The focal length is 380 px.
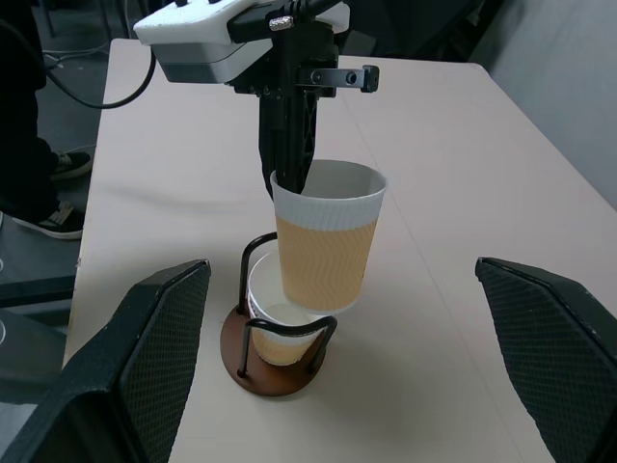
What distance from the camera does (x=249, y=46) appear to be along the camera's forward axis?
0.576 feet

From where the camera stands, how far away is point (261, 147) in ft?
0.789

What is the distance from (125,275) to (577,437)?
1.321 feet

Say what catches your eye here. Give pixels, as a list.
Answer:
- wire cup holder [276, 360]

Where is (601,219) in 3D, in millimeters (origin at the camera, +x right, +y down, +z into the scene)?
(465, -20, 590)

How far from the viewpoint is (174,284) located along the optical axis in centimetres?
8.0

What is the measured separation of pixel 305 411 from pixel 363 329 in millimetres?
103

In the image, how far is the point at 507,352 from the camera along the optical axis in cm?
9.0

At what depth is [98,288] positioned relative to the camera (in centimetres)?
38.1

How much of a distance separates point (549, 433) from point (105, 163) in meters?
0.528

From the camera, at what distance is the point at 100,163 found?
0.486 m

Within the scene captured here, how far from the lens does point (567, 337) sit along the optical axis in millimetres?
69

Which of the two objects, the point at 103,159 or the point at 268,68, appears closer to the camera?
the point at 268,68

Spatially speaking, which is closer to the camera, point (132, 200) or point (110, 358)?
point (110, 358)

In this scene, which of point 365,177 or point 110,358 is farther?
point 365,177

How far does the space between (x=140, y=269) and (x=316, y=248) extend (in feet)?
0.817

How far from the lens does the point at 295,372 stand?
0.351 metres

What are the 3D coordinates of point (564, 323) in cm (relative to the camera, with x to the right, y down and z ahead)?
(4.8, 1.7, 6.9)
